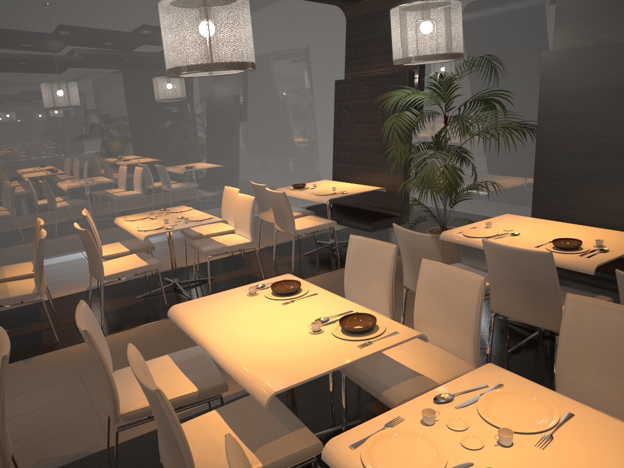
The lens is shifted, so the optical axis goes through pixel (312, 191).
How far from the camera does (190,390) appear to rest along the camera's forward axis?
8.17 ft

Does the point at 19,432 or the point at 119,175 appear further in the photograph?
the point at 119,175

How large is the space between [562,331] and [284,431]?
1.19 metres

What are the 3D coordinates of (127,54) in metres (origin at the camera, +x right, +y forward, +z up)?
(-2.44, 7.12, 1.81)

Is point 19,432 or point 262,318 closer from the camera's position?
point 262,318

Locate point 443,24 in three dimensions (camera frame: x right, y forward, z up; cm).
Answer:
(111, 456, 141)

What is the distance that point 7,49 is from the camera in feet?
21.0

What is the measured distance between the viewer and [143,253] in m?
5.03

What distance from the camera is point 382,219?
591 centimetres

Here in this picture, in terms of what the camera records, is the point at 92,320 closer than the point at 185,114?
Yes

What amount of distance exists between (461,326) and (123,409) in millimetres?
1594

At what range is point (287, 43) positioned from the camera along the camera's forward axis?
27.4ft

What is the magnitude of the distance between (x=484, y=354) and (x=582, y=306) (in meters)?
1.51

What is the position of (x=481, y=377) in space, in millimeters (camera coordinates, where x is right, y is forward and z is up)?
(600, 1904, -657)

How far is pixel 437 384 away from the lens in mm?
2366

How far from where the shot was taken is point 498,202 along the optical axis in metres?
6.79

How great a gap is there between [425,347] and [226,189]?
3782mm

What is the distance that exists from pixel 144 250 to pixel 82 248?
7.32 feet

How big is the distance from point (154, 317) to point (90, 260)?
28.8 inches

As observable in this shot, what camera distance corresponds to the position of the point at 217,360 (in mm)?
2289

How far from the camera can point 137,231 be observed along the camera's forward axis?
4856 millimetres

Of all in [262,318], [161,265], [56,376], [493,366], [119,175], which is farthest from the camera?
[119,175]

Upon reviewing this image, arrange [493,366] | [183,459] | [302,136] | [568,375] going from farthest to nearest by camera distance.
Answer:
1. [302,136]
2. [568,375]
3. [493,366]
4. [183,459]
